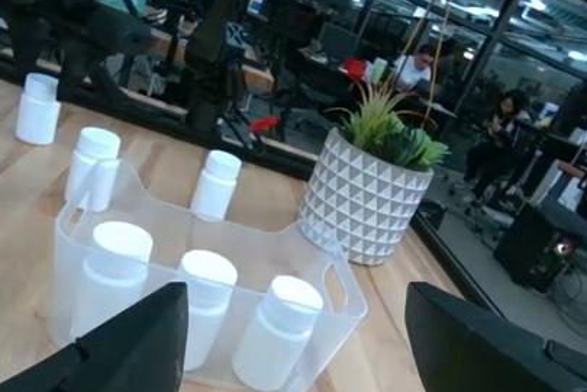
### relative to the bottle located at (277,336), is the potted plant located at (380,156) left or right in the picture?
right

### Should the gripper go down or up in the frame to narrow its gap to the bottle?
down

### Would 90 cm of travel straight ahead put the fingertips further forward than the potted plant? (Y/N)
Y

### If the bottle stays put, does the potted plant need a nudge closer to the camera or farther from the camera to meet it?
closer

